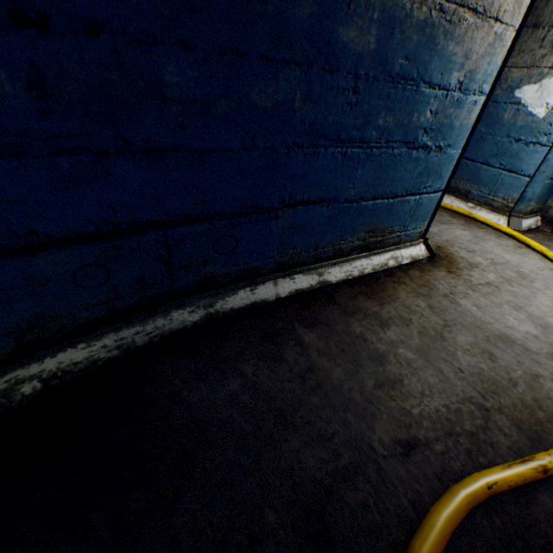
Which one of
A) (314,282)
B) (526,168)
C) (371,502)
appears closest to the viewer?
(371,502)

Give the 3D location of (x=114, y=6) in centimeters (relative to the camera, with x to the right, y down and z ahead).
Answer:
(-47, -78, 80)

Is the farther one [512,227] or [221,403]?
[512,227]

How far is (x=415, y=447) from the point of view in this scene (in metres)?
1.18

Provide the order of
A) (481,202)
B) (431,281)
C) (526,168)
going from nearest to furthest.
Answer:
(431,281) → (526,168) → (481,202)

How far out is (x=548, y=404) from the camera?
1.42 m

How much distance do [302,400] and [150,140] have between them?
4.16ft

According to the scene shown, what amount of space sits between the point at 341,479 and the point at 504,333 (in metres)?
1.55

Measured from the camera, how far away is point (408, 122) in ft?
5.42

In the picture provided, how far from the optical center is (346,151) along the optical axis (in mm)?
1549

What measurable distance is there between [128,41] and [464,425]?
1992 mm

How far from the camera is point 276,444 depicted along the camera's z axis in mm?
1125

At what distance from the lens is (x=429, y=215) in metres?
2.35

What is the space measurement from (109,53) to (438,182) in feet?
7.18

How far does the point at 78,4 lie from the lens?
0.76m

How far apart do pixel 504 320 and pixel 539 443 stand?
926 mm

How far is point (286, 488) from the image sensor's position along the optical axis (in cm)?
101

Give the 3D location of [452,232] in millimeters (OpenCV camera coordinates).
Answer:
(2013, -500, 3166)

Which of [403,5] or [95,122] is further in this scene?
[403,5]

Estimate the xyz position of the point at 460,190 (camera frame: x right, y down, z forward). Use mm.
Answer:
(2530, -1185, 3811)

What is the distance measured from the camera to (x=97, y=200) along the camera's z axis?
1.03 m

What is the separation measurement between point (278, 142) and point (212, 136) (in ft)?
1.08

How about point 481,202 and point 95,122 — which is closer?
point 95,122
